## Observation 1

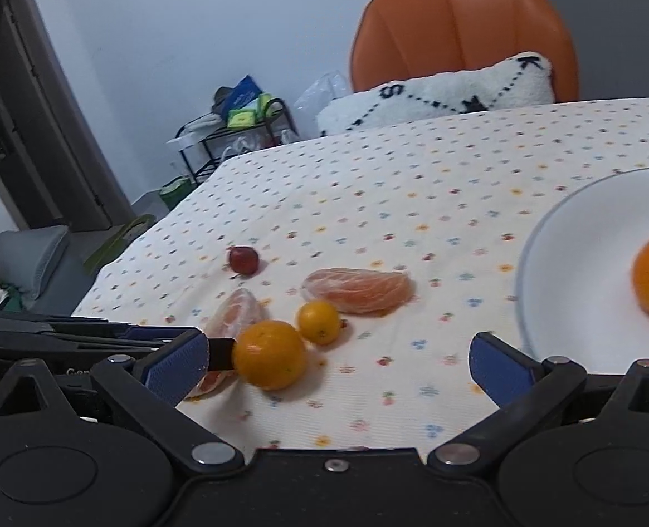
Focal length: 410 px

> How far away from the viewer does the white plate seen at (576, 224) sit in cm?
20.3 centimetres.
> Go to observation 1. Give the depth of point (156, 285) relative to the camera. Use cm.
37.3 centimetres.
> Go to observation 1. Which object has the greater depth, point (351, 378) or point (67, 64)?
Point (67, 64).
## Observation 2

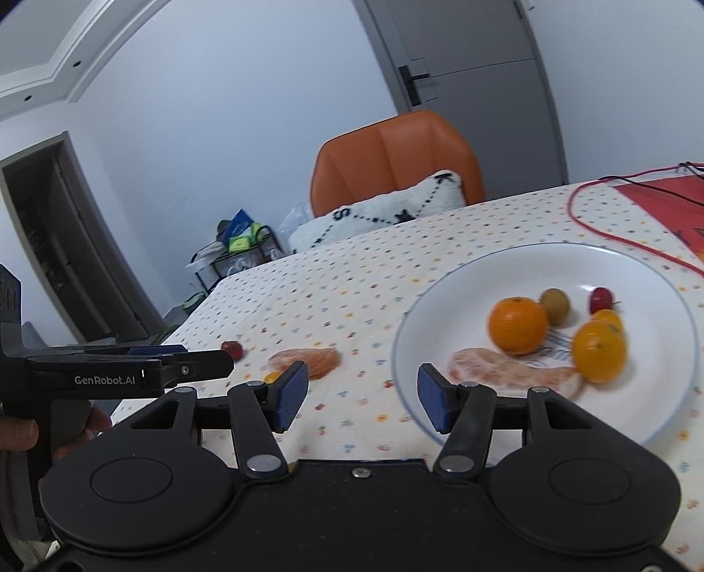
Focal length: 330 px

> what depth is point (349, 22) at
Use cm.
136.4 centimetres.
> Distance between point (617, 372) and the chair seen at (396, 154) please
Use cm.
88.4 centimetres.
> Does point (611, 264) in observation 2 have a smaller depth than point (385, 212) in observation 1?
Yes.
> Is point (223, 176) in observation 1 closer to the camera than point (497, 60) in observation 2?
Yes.
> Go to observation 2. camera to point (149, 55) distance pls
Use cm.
149.6 centimetres.
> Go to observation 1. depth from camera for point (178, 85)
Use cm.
216.1 centimetres.
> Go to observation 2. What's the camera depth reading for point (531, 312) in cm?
19.8 centimetres.
